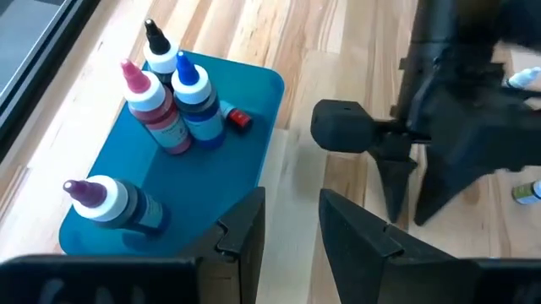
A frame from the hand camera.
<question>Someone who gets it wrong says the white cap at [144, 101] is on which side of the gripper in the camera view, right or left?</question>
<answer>right</answer>
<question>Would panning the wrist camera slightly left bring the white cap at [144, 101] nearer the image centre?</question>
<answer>yes</answer>
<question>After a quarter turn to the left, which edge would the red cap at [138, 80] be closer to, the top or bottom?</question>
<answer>bottom</answer>
